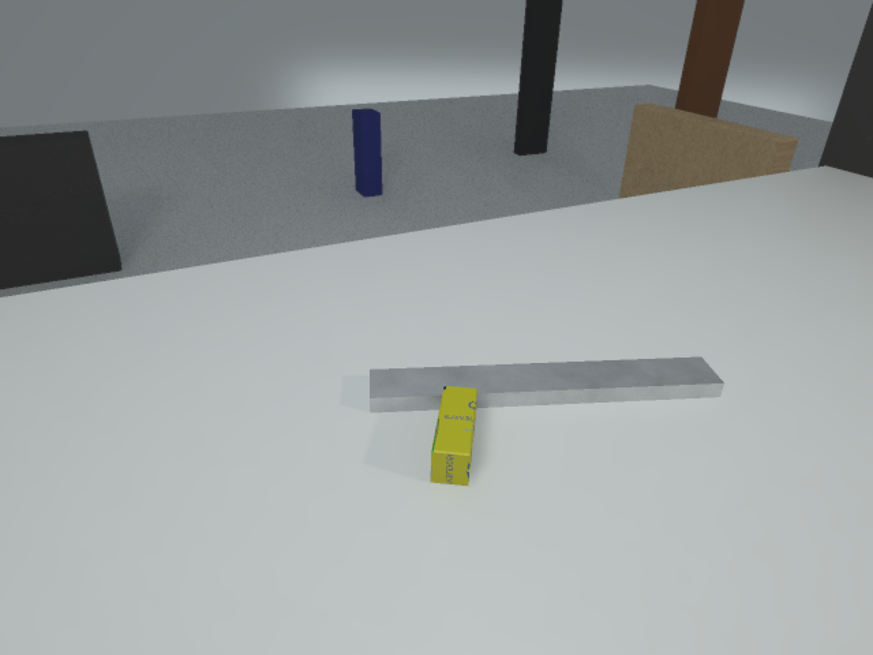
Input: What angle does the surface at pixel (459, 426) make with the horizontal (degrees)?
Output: 0
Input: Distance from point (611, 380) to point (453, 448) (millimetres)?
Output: 137
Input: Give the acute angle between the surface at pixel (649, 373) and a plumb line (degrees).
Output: 90
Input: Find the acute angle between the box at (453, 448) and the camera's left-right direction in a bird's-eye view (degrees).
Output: 83
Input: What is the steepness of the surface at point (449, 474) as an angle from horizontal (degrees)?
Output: 90
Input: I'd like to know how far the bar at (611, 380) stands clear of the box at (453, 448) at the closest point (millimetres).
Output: 5
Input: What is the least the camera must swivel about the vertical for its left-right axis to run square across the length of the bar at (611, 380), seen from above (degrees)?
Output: 84
